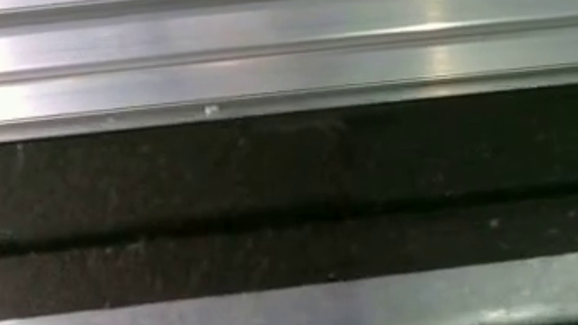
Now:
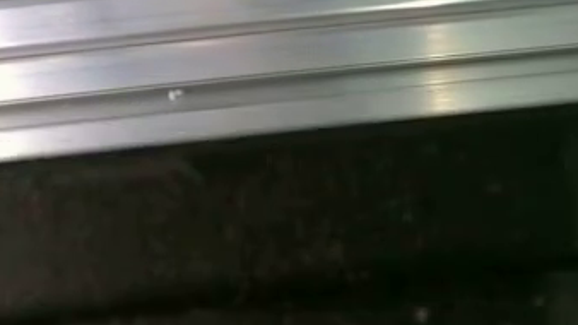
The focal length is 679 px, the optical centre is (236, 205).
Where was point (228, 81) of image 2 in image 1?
[260, 96]
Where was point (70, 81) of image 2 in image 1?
[115, 97]
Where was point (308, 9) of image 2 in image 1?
[333, 31]
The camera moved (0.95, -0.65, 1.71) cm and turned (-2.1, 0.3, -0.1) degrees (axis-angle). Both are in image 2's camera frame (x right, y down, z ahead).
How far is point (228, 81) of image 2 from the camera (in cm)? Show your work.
Match in image 1: (260, 96)
Lens distortion: small
With the camera's turn undone = (260, 96) rotated by (2.1, -0.3, 0.1) degrees = (257, 70)
Parallax in x = 257 - 228 = 29 px
Pixels from centre = 257 - 236 = 21 px
Depth = (focal length * move right - pixels from centre * move ahead) / parallax = (679 * 0.95 - 21 * 1.71) / 29 = (645.05 - 35.91) / 29 = 609.14 / 29 = 21.0 cm
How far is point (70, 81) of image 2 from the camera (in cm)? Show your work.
Match in image 1: (115, 97)
Lens distortion: small
With the camera's turn undone = (115, 97) rotated by (2.1, -0.3, 0.1) degrees = (111, 71)
Parallax in x = 111 - 70 = 41 px
Pixels from centre = 111 - 236 = -125 px
Depth = (focal length * move right - pixels from centre * move ahead) / parallax = (679 * 0.95 - (-125) * 1.71) / 41 = (645.05 - (-213.75)) / 41 = 858.8 / 41 = 20.9 cm
